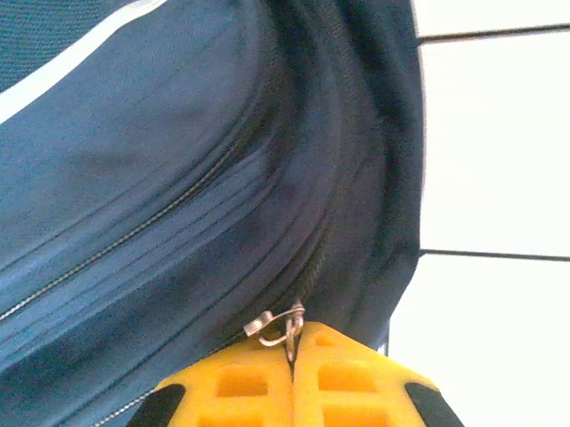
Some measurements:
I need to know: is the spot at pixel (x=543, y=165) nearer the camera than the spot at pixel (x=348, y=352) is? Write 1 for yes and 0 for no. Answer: 0
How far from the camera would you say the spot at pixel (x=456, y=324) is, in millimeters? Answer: 161 mm
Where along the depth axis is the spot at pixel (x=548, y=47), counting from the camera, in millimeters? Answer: 152 mm
